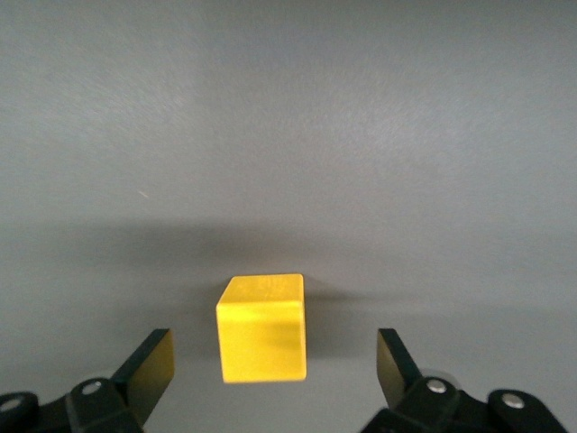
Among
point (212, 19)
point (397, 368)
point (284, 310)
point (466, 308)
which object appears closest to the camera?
point (397, 368)

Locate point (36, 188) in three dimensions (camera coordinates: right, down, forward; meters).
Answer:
(-0.170, -0.020, 0.230)

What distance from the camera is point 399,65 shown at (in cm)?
21.9

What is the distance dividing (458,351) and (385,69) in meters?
0.198

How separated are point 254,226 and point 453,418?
16.2 cm

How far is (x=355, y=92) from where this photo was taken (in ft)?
0.725

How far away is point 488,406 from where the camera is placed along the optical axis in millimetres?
100

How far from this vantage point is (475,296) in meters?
0.238

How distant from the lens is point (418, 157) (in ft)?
0.741

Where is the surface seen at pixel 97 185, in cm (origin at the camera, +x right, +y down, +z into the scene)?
(-12.8, -2.2, 23.0)

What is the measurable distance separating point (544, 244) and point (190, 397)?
26.8 centimetres

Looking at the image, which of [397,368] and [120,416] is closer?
[120,416]

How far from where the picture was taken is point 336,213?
23.1 cm

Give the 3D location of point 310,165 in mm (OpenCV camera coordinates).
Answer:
(13, -34, 227)

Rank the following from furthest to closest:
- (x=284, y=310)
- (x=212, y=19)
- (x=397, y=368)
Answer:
(x=212, y=19) → (x=284, y=310) → (x=397, y=368)

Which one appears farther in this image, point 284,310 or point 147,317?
point 147,317

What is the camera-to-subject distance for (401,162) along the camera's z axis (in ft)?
0.743

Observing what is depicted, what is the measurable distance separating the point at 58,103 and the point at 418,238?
0.252 m

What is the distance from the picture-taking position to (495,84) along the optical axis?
0.220 meters

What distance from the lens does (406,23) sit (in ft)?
0.706

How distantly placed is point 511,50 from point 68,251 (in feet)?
1.043

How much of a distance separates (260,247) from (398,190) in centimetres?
9.9
